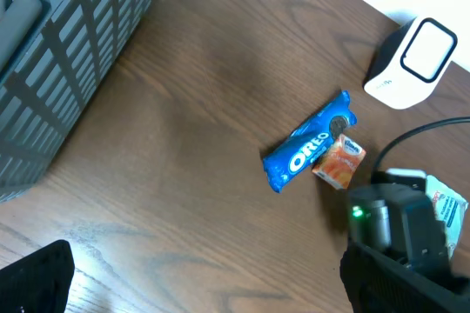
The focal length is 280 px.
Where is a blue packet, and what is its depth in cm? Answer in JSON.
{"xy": [311, 139], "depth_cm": 41.2}
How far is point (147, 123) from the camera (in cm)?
39.5
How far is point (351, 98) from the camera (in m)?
0.482
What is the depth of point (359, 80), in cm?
49.1
